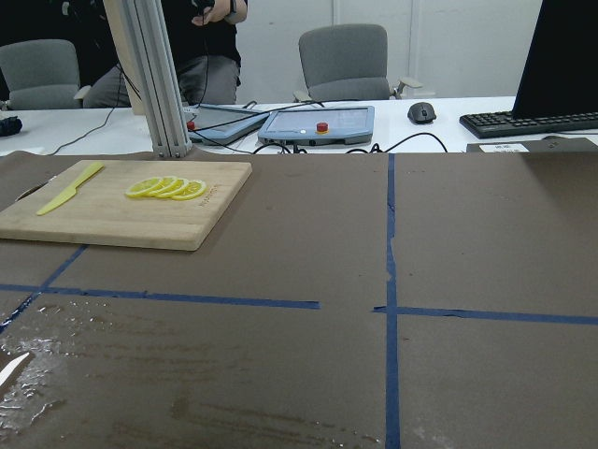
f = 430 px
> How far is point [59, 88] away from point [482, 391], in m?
2.850 meters
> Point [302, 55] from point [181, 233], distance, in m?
1.724 meters
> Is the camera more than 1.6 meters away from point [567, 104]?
No
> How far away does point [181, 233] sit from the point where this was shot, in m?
0.545 meters
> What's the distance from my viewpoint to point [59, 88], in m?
2.537 meters
